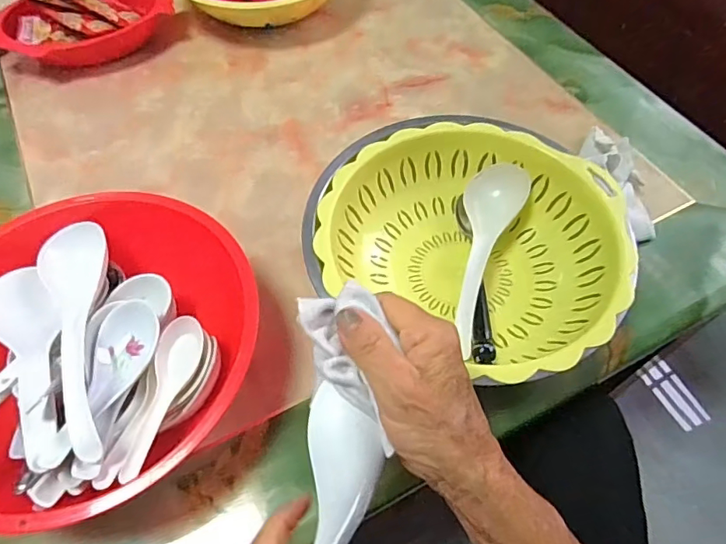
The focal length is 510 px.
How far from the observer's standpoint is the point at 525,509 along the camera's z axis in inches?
10.19

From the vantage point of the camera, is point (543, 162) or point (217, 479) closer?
point (217, 479)

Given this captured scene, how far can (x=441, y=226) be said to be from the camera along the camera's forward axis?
1.618 ft

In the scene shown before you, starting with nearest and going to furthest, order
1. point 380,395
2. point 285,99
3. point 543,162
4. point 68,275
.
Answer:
point 380,395
point 68,275
point 543,162
point 285,99

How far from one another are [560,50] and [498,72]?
0.101 meters

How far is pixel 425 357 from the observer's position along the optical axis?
0.271m

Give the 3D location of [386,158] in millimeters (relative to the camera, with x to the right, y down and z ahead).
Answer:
(22, -105, 470)

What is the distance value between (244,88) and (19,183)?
0.879 ft

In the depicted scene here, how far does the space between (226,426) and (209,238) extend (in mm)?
148

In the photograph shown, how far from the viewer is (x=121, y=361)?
372mm

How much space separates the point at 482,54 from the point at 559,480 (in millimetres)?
497

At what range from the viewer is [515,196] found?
18.21 inches

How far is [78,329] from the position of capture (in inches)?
14.20

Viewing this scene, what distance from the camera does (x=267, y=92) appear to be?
61.1 cm

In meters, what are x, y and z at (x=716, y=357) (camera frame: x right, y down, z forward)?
(0.687, 0.166, 0.990)

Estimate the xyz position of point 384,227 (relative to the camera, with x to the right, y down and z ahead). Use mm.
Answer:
(21, -43, 484)

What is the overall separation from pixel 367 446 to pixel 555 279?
258mm

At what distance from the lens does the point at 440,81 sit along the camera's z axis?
2.019 ft

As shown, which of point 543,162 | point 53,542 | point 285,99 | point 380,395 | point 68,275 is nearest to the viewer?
point 380,395

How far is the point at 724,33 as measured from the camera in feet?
2.980

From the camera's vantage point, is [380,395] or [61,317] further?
[61,317]

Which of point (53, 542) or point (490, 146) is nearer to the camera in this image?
point (53, 542)

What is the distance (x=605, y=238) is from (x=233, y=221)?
34.2cm
